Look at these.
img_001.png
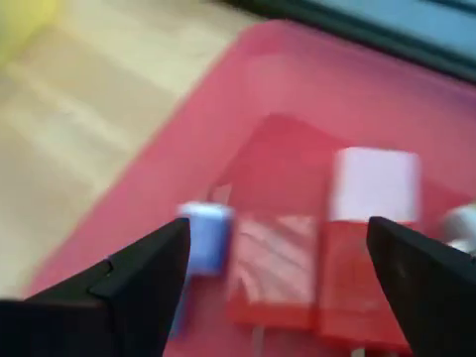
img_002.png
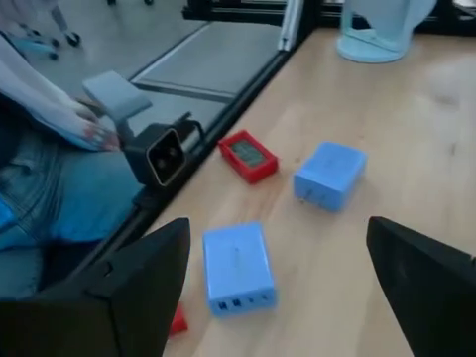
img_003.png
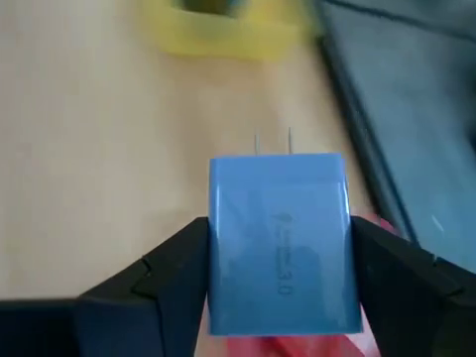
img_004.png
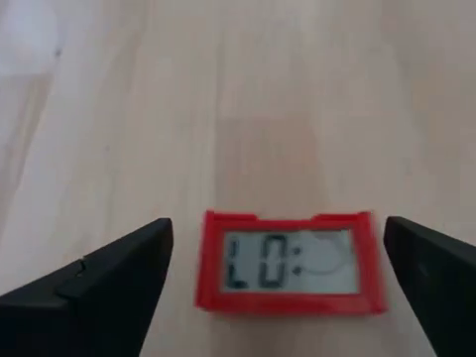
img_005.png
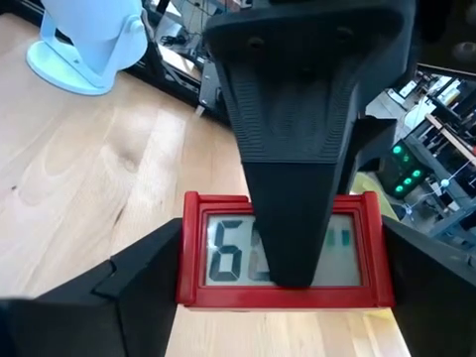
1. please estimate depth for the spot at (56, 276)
around 250mm
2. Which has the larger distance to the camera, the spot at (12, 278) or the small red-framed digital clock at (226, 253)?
the spot at (12, 278)
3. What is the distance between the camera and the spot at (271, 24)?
around 88mm
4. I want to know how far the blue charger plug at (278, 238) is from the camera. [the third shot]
around 96mm
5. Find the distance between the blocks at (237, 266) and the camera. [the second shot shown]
around 220mm
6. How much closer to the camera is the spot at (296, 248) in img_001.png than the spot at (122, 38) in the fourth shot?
35mm
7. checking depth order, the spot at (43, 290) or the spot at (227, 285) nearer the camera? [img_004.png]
the spot at (43, 290)
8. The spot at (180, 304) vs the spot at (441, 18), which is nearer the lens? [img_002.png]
the spot at (180, 304)
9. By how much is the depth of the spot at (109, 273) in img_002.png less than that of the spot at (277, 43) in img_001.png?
112mm
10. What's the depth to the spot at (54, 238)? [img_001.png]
around 218mm
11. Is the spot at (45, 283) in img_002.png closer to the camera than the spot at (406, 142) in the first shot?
no
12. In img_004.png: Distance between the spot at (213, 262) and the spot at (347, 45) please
around 135mm
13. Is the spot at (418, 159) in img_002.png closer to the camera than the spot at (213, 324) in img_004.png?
no
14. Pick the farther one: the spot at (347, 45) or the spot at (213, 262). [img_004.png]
the spot at (347, 45)
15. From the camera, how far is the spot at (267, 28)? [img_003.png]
around 342mm
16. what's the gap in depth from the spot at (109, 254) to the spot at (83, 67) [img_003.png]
around 43mm
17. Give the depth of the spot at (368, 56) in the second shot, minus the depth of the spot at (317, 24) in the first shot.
211mm
